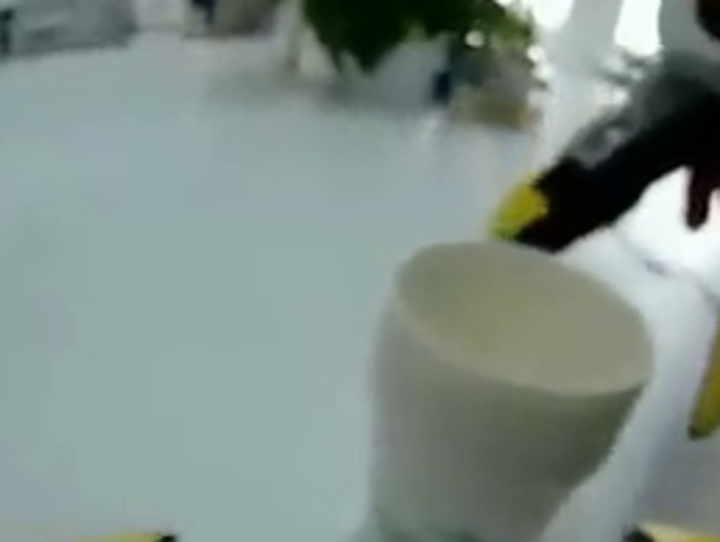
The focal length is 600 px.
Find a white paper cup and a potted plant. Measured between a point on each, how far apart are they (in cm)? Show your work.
White paper cup: pixel (514, 395), depth: about 12.8 cm
Potted plant: pixel (392, 9), depth: about 76.8 cm
Offset across the image: about 41.0 cm
Depth offset = 76.8 - 12.8 = 64.0 cm
Straight-line distance = sqrt(offset across the image^2 + depth offset^2) = sqrt(41.0^2 + 64.0^2) = 76.0 cm
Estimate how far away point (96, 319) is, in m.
0.30
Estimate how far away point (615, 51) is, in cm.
478.1
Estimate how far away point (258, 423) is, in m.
0.26
